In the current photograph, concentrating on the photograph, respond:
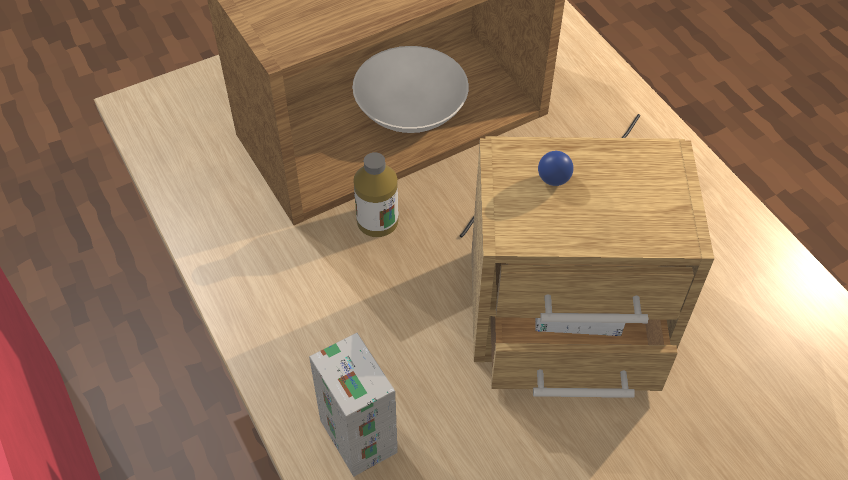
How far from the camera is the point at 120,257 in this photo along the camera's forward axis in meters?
2.280

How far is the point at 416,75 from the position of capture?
1639 mm

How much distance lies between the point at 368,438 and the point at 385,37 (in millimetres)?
515

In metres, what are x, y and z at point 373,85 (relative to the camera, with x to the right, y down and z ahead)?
(-0.082, -0.250, 1.617)

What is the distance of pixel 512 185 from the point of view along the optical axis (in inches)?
48.11

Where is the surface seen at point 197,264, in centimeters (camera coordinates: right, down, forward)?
(-32.9, 3.6, 145.2)

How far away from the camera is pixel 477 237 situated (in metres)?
1.297

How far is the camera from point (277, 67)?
49.31 inches

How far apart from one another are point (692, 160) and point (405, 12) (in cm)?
41.7

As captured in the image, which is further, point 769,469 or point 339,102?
point 339,102

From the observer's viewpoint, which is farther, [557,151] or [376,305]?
[376,305]

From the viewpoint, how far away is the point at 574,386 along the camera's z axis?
1.308 meters

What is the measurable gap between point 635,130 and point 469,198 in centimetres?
30.7

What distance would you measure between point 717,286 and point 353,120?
2.020 feet

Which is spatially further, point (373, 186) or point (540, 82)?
point (540, 82)

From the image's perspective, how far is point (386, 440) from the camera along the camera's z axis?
1231 mm

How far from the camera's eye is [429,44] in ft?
5.539
